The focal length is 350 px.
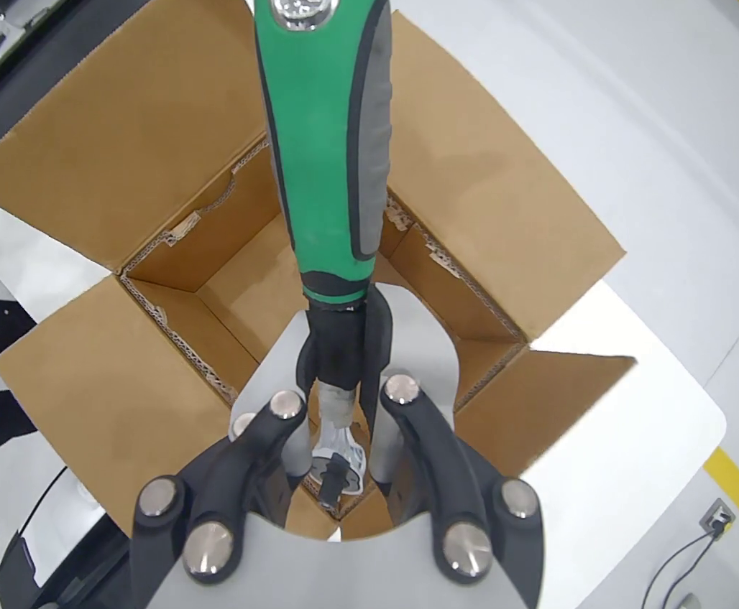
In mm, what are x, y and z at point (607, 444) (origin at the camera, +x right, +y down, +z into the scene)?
(328, 194, 480)

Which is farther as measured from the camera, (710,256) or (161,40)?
(710,256)

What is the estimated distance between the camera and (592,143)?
3.948 ft

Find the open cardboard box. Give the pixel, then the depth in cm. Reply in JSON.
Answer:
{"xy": [119, 119], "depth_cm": 23.4}

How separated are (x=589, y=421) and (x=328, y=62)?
56.1 centimetres

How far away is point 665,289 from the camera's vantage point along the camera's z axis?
1189 mm

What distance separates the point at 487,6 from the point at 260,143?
1.42 meters

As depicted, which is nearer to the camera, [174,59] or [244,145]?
[174,59]

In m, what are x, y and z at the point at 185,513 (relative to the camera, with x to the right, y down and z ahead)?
(-0.036, 0.042, 0.068)

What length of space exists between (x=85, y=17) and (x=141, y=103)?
846mm

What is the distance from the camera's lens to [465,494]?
0.07 metres

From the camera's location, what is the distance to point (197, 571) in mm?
52

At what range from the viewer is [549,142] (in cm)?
119.1

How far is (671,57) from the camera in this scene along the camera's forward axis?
125.0cm

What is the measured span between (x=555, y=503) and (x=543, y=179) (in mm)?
425

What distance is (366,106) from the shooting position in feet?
0.22

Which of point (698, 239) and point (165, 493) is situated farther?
point (698, 239)

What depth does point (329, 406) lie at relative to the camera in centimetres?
13.0
